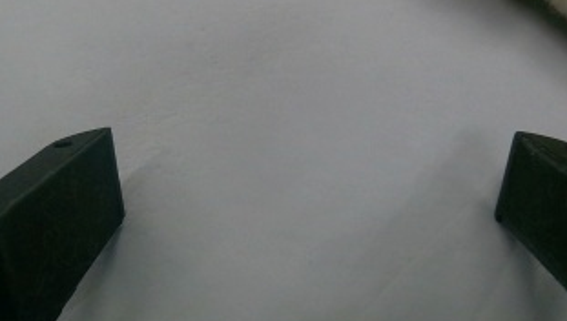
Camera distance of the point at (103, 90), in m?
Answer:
Around 0.113 m.
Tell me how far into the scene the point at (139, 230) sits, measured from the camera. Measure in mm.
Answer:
Somewhere near 97 mm.
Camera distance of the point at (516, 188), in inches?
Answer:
3.2 in or so.
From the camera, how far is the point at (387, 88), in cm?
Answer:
I'd estimate 11.5 cm.
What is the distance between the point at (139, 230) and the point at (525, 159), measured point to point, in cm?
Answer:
Roughly 8.8 cm in a straight line.
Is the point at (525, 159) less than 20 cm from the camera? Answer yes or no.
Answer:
Yes.
